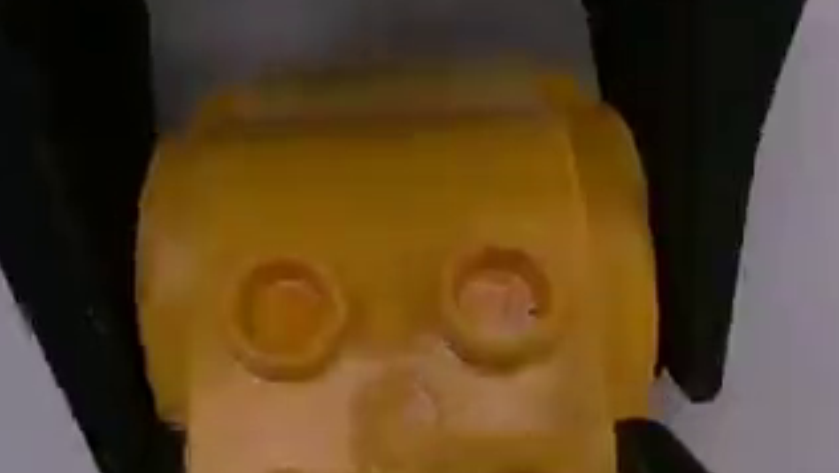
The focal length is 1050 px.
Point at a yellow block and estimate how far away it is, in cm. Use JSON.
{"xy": [399, 288], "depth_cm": 8.2}
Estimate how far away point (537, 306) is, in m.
0.082
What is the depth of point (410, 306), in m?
0.081
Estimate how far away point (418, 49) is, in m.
0.156
